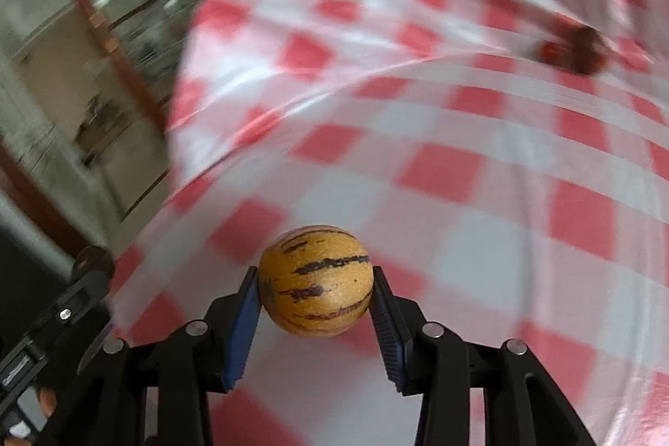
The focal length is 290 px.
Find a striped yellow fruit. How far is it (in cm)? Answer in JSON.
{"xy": [316, 281], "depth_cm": 9.2}
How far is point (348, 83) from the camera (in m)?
0.338
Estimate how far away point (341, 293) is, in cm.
9.2
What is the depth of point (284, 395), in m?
0.129
